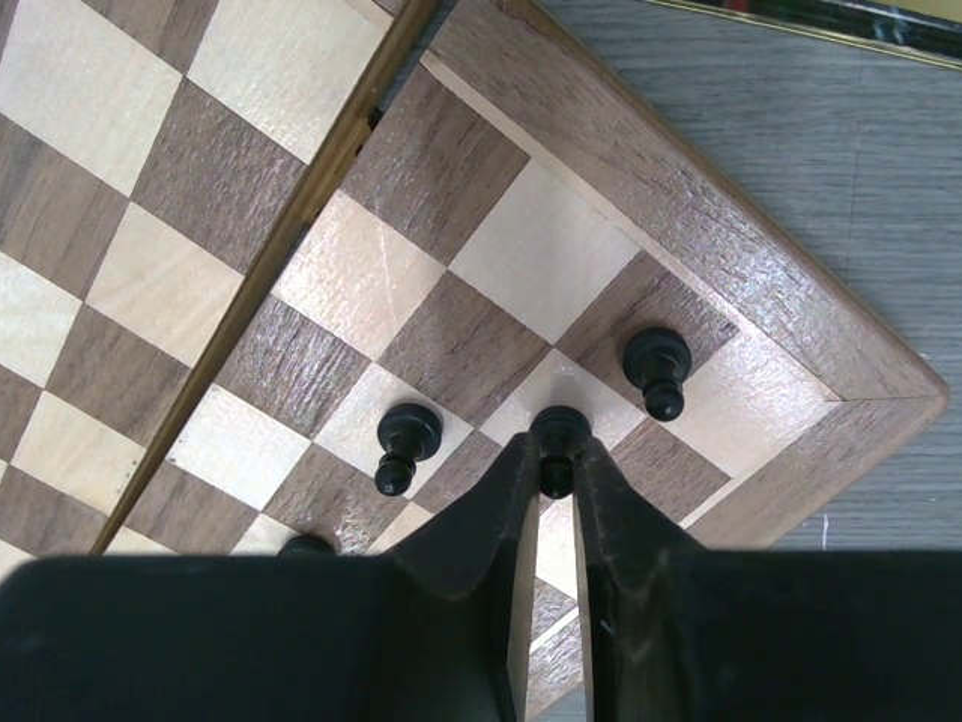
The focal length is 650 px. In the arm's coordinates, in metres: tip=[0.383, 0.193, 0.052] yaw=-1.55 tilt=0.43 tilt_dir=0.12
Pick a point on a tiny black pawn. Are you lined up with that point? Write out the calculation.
Tiny black pawn: pixel (656, 357)
Spot straight below the gripper: (555, 429)
Error right in the picture ~ 0.022 m
Error up in the picture ~ 0.021 m
Picture right, in the arm's axes = (cos(yaw), sin(yaw)) = (cos(-1.55), sin(-1.55)) = (0.021, -1.000)
Picture up, in the arm's axes = (-sin(yaw), cos(yaw)) = (1.000, 0.021)
Move = error right * picture right + error up * picture up = 0.022 * (0.021, -1.000) + 0.021 * (1.000, 0.021) = (0.021, -0.022) m
New position = tip + move = (0.383, 0.193) + (0.021, -0.022) = (0.404, 0.171) m
Length of the move = sqrt(0.021**2 + (-0.022)**2) = 0.030 m
Lined up (within 0.02 m)? 0.030 >= 0.02, so no
